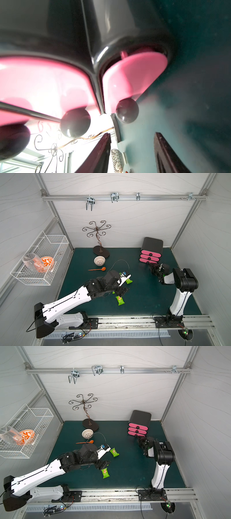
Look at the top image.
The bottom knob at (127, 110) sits 11.5 cm from the camera.
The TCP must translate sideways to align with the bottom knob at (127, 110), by 0.3 cm left.
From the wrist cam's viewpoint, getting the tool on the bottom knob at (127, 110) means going up.
